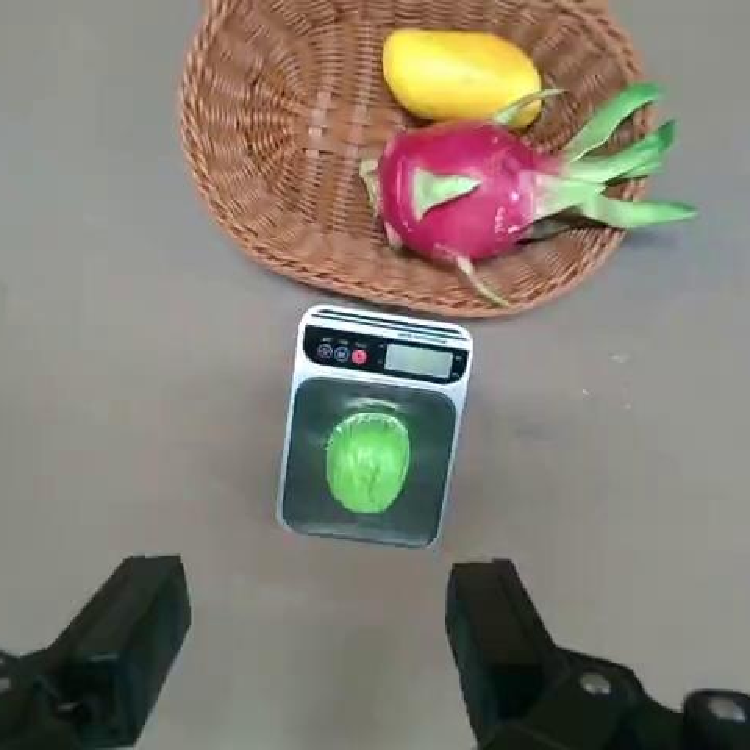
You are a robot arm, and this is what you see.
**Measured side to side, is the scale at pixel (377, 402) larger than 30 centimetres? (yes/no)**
no

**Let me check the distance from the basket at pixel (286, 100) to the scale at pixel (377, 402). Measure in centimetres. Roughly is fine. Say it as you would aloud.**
twenty-six centimetres

